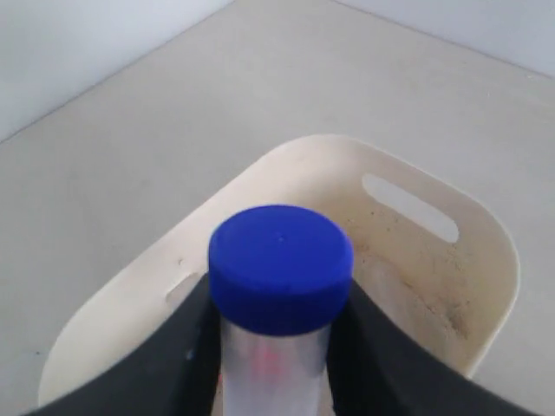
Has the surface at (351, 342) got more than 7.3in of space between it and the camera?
no

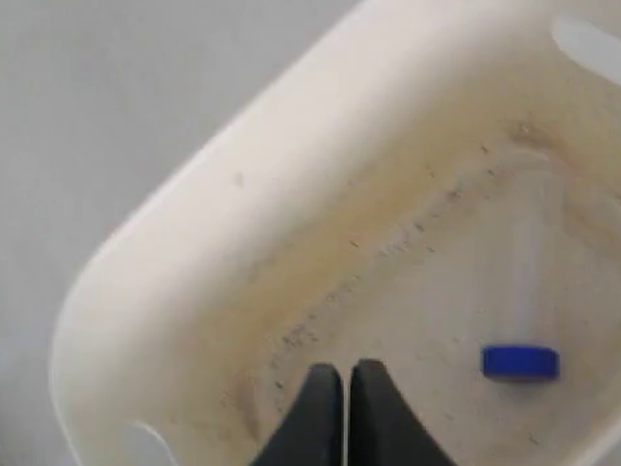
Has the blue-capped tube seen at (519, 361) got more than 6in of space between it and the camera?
yes

